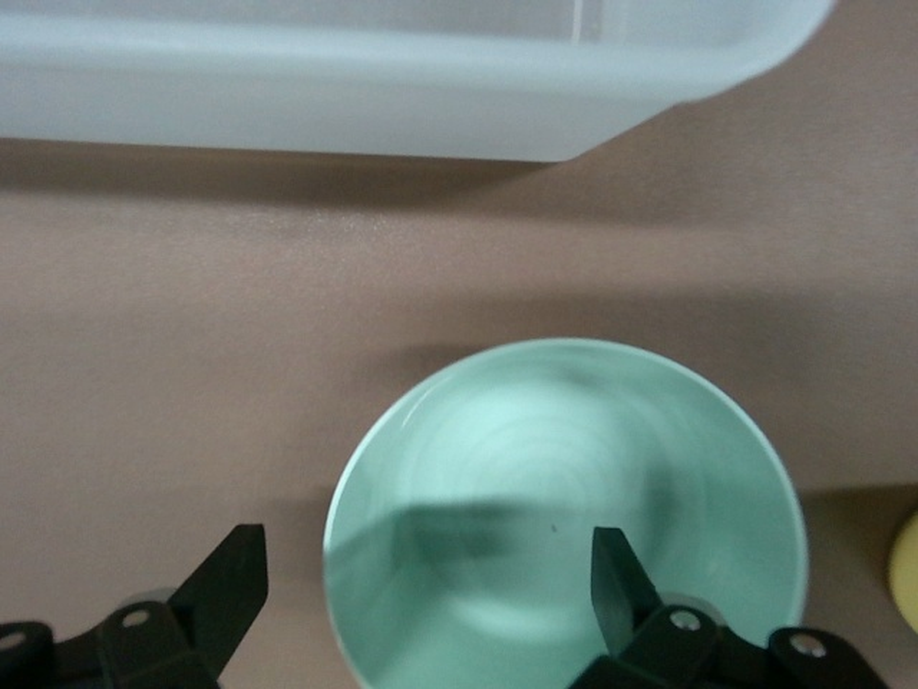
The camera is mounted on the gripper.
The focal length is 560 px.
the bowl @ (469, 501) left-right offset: 0.012 meters to the right
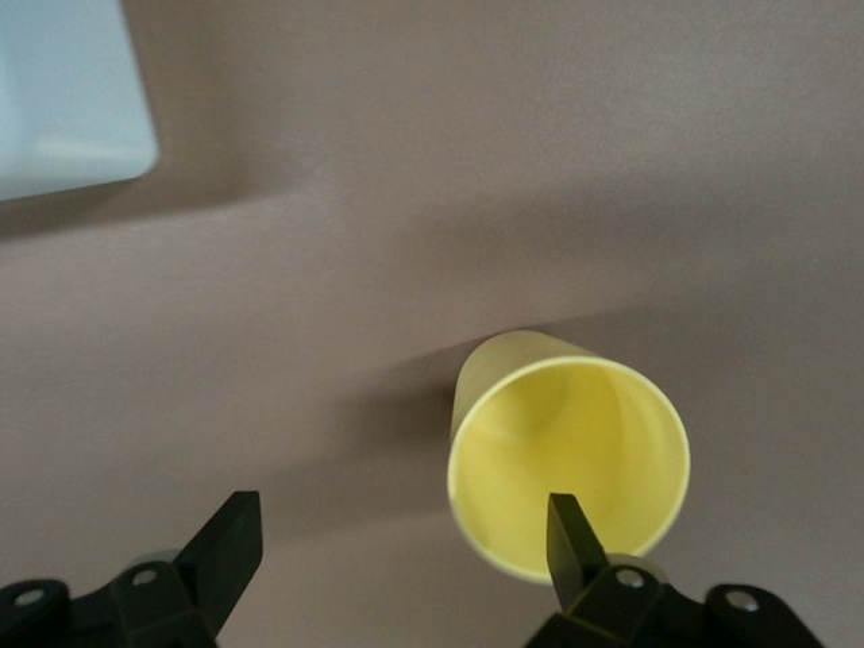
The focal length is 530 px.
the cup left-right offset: 0.065 meters to the right
